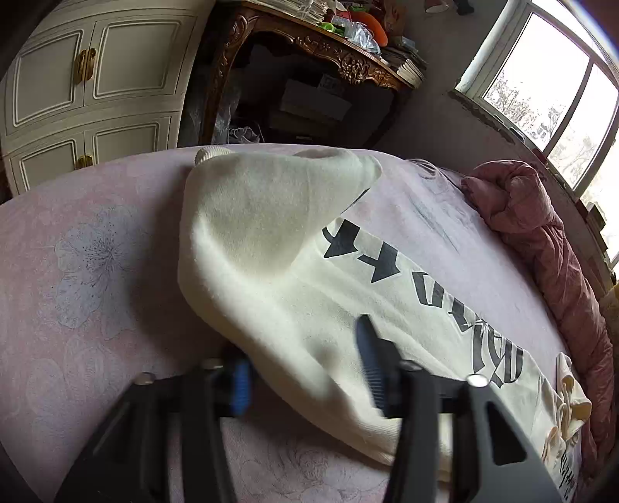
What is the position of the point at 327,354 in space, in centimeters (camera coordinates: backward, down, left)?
(-11.9, 5.1, -1.1)

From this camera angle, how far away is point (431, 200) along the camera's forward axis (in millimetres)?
379

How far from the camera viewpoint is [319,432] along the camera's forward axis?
89mm

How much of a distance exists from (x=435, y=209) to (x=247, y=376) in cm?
39.1

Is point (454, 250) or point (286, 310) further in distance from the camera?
point (454, 250)

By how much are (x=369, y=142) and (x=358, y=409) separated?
119.6cm

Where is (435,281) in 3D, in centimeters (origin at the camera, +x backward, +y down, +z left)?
(-20.8, 2.3, -12.5)

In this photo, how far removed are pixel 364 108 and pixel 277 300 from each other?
3.926 feet

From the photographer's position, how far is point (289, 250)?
12.4 cm

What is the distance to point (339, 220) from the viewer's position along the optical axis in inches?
7.95

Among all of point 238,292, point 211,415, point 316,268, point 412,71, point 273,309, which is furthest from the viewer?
point 412,71

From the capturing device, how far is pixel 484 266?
12.55 inches

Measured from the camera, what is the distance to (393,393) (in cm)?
6.7

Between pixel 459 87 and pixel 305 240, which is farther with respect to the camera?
pixel 459 87

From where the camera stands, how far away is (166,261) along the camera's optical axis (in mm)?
111

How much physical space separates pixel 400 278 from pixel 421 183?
33.0 cm

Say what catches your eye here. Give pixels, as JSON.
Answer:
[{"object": "pink bed sheet", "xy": [96, 271]}, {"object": "carved wooden table", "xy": [329, 50]}, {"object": "white cabinet", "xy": [77, 89]}]

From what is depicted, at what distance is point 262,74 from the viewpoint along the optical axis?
83.2cm
